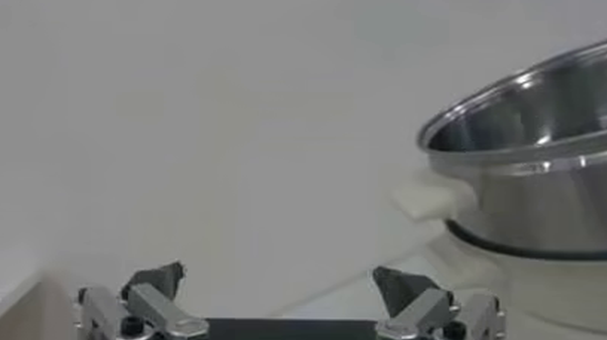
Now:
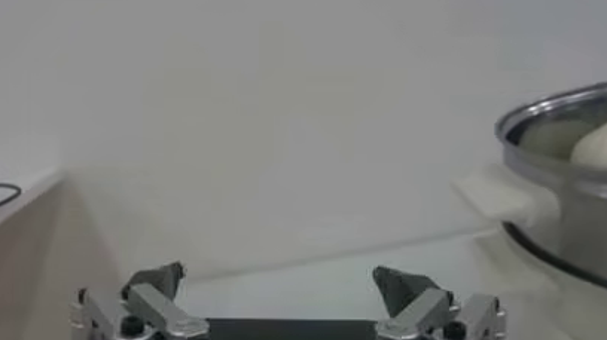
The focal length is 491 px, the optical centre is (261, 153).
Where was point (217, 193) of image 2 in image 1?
[194, 260]
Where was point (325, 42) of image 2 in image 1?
[262, 97]
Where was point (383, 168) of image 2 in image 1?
[344, 201]
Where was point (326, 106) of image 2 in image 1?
[277, 154]
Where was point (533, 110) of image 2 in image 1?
[449, 116]
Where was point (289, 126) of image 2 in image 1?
[247, 181]
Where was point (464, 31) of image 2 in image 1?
[385, 60]
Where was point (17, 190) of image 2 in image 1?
out of view
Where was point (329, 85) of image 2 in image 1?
[275, 135]
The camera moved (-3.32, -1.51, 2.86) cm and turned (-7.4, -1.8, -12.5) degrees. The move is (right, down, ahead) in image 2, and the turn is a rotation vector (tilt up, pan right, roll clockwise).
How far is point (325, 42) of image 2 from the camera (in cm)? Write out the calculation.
Same point in image 1: (262, 97)
Lens distortion: small
Corrected for the turn = (262, 97) rotated by (7.4, 1.8, 12.5) degrees = (297, 35)
Parallax in x = 297 - 325 = -28 px
Pixels from centre = 297 - 261 = 36 px
Depth = (focal length · move right - pixels from centre · move ahead) / parallax = (491 · (-3.32) - 36 · 2.86) / (-28) = (-1630.12 - 102.96) / (-28) = -1733.08 / (-28) = 61.9 cm
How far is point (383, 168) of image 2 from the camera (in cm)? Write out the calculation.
Same point in image 1: (344, 201)
Lens distortion: small
Corrected for the turn = (344, 201) rotated by (7.4, 1.8, 12.5) degrees = (354, 156)
Parallax in x = 354 - 383 = -29 px
Pixels from centre = 354 - 261 = 93 px
Depth = (focal length · move right - pixels from centre · move ahead) / parallax = (491 · (-3.32) - 93 · 2.86) / (-29) = (-1630.12 - 265.98) / (-29) = -1896.1 / (-29) = 65.4 cm
